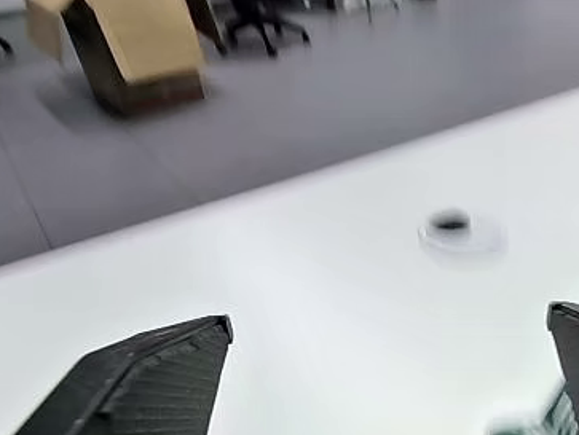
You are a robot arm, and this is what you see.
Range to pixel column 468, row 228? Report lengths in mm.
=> 378
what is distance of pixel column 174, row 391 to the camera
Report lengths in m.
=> 0.076
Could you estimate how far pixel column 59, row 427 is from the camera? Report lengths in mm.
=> 59
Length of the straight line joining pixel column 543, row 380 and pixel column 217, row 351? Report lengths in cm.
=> 21.7
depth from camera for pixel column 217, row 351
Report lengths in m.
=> 0.095
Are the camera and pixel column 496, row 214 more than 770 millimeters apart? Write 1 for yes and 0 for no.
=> 0
